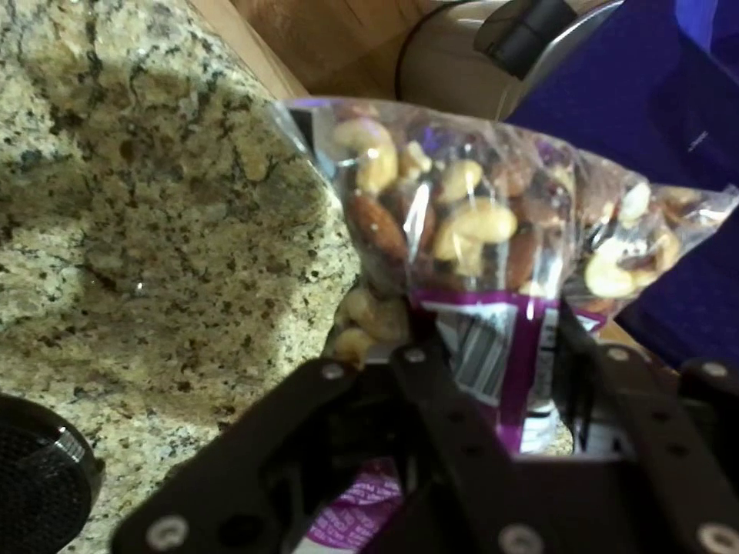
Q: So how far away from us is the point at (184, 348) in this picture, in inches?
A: 14.4 inches
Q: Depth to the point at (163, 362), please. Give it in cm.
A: 36.9 centimeters
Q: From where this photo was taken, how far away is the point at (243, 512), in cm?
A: 8.4 centimeters
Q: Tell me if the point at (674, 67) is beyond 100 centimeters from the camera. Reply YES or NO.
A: NO
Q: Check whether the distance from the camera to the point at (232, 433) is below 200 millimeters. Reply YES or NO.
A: YES
